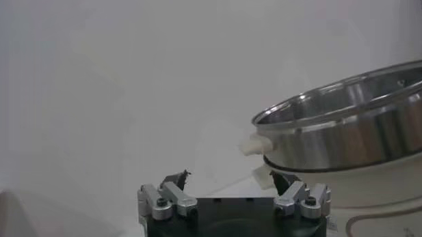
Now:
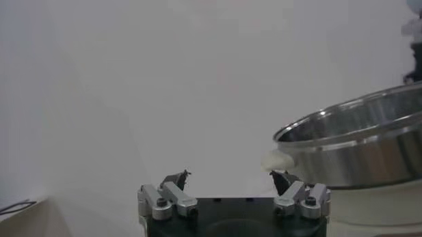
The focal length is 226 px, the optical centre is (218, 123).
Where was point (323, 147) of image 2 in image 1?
[302, 128]
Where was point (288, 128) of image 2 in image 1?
[268, 111]
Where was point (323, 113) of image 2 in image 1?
[302, 97]
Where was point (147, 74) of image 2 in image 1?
[119, 55]
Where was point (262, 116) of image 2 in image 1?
[242, 101]
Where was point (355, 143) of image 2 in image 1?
[334, 123]
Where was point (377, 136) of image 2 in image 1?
[356, 116]
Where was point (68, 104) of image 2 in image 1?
[29, 86]
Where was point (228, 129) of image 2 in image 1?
[206, 114]
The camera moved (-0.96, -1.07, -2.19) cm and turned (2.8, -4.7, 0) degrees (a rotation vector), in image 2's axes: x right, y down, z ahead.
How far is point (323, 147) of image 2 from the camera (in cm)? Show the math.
Match in image 1: (302, 128)
Lens distortion: small
With the camera's turn undone = (302, 128) rotated by (-2.8, 4.7, 0) degrees = (324, 139)
Disparity in y = 139 - 147 = -8 px, too small to triangulate
Estimated depth ≈ 28.7 cm
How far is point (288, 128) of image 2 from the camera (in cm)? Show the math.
Match in image 1: (268, 111)
Lens distortion: small
With the camera's turn undone = (268, 111) rotated by (-2.8, 4.7, 0) degrees = (288, 122)
Disparity in y = 122 - 128 = -6 px, too small to triangulate
Estimated depth ≈ 47.4 cm
